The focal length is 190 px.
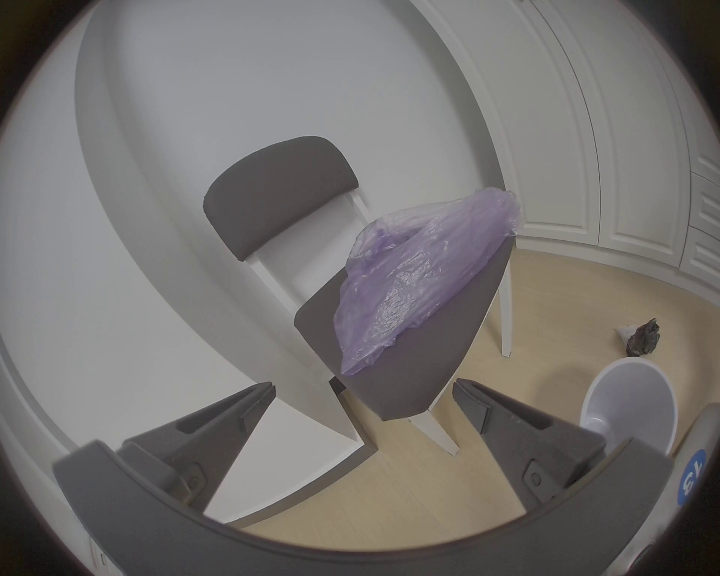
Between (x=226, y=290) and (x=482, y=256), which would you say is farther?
(x=226, y=290)

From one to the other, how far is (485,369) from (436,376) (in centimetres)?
48.9

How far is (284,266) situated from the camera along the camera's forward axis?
52.8cm

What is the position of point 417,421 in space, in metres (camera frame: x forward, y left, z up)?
(0.206, -0.072, -0.164)

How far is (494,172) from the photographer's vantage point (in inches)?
37.32

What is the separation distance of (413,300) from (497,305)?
2.184 ft

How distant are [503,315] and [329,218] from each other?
0.550 meters

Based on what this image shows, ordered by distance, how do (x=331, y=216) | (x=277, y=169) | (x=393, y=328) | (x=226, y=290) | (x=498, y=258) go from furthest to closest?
(x=331, y=216)
(x=226, y=290)
(x=277, y=169)
(x=498, y=258)
(x=393, y=328)

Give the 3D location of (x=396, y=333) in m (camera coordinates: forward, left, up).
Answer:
(0.211, -0.042, -0.049)

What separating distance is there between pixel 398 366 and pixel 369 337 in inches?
1.75

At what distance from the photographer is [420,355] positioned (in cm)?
19.6

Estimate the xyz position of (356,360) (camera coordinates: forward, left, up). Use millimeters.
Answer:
(213, 3, -80)

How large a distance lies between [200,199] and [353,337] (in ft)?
1.671

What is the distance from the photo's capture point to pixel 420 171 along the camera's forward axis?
676mm

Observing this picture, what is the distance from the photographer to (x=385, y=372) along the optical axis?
200 mm

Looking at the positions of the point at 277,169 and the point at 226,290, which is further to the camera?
the point at 226,290

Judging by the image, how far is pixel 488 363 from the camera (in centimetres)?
52.0

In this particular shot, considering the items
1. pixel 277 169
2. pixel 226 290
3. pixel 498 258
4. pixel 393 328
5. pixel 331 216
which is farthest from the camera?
pixel 331 216

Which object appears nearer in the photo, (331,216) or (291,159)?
(291,159)

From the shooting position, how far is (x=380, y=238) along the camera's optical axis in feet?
1.369

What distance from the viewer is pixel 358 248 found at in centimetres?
41.4

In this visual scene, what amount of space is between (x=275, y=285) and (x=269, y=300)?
0.123 m

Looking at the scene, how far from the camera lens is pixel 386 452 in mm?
463
